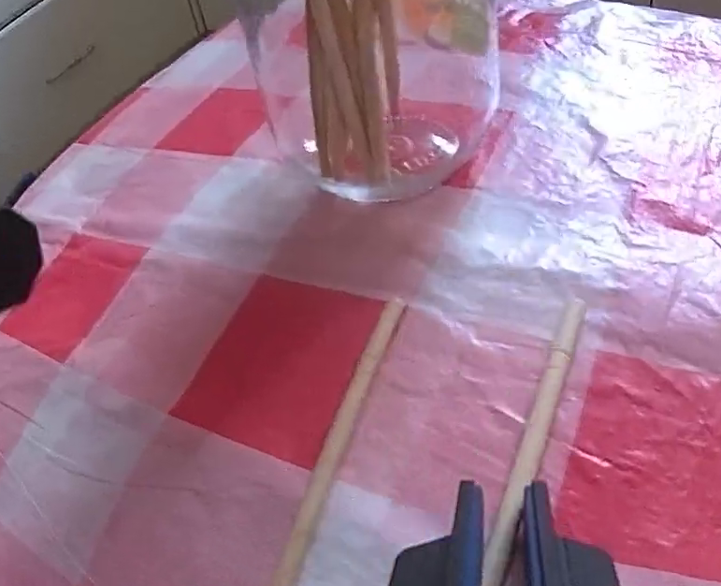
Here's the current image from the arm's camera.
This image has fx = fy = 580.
Is point (353, 545) nearer the camera than point (543, 354), or is it the reverse? -> point (353, 545)
Please report the distance between the lens and point (583, 535). I need it in millimetres. -> 113
Say how far point (543, 354) is from point (353, 545). I need it in millimetres. -> 71
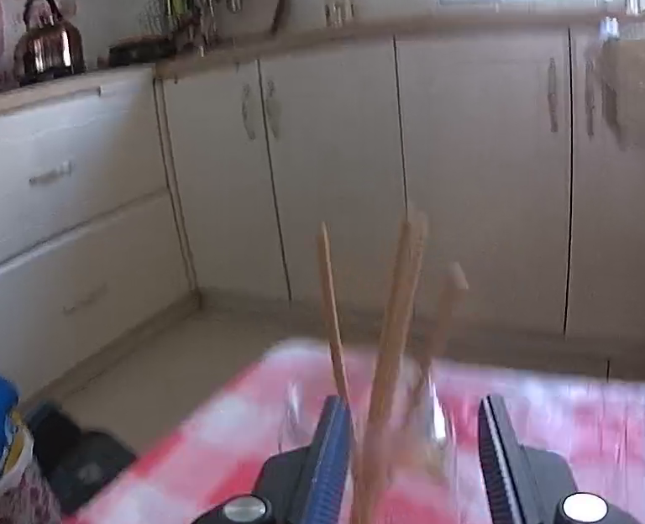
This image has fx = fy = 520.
Is point (175, 323) nearer the camera than point (60, 310), or is it the reverse? -> point (60, 310)
Please report the distance between the lens and point (144, 18). I need it in millimetres. -> 1837
Say how far point (298, 244) is from point (60, 310). I need it in millimetres. -> 663
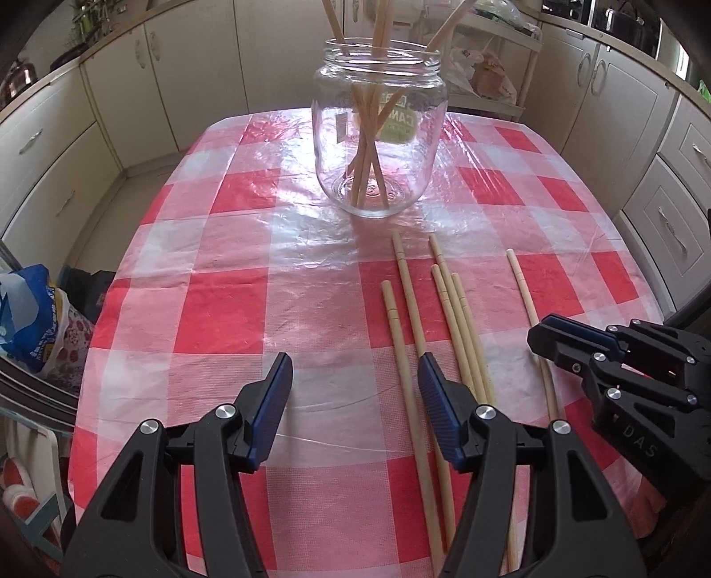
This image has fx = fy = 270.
Is point (405, 510) nearer the camera than point (521, 325), or is it the reverse? -> point (405, 510)
Please report the distance between the lens and point (287, 75). I need it in millimetres. -> 754
Say how far point (192, 391) is from point (540, 228). I need it in millimetres. -> 282
